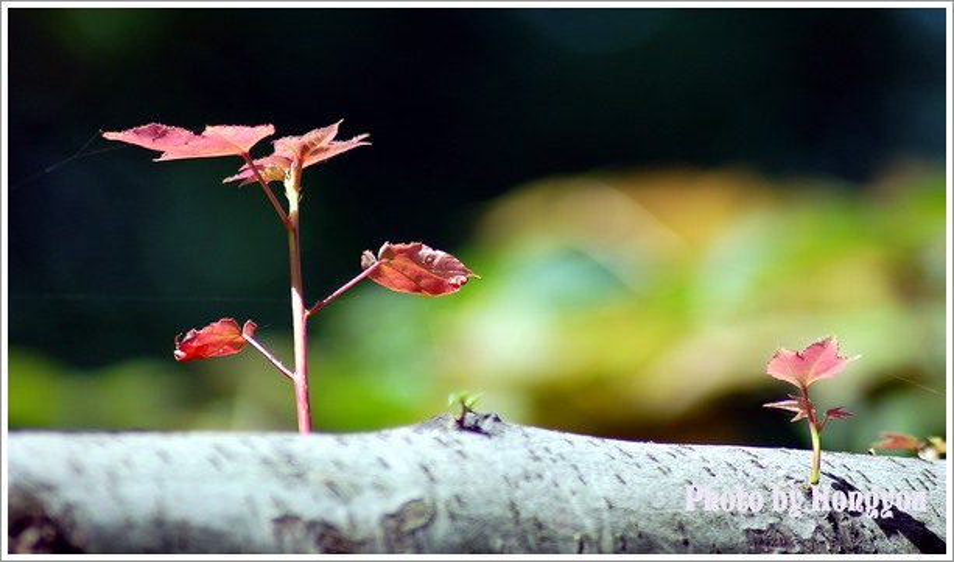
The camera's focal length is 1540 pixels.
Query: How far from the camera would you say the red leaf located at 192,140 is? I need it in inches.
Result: 14.3 inches
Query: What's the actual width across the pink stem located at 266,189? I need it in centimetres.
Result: 0.1 centimetres
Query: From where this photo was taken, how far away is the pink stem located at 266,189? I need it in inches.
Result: 14.0 inches
